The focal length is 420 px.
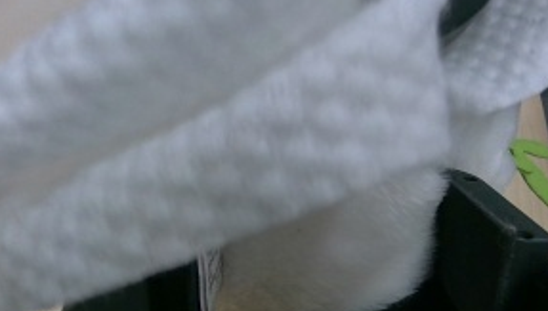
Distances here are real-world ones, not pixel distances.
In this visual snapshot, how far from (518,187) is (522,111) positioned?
0.088 metres

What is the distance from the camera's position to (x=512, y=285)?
2.49 inches

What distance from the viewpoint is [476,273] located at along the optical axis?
2.78 inches

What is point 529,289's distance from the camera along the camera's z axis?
6.4 centimetres

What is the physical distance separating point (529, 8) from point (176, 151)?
2.42 inches

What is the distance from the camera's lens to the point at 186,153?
63mm

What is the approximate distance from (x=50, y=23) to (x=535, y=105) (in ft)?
1.242

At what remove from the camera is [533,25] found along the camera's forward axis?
0.066m

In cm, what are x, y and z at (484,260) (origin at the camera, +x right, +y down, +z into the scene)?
(3.6, 1.8, 6.9)

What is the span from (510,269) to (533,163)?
0.292m

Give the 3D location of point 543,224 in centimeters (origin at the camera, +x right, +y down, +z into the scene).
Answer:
(18.3, 4.7, 27.1)

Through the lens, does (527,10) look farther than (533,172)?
No

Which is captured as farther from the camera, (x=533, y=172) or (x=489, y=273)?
(x=533, y=172)

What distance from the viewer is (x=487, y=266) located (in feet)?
0.222

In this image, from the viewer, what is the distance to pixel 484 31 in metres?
0.067

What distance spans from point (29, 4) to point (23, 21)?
1.1cm

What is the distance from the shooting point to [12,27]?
9.95 inches

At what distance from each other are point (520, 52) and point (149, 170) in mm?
62

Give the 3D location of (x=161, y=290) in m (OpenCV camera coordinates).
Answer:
(-0.018, 0.021, 0.066)

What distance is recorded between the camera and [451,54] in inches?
2.64
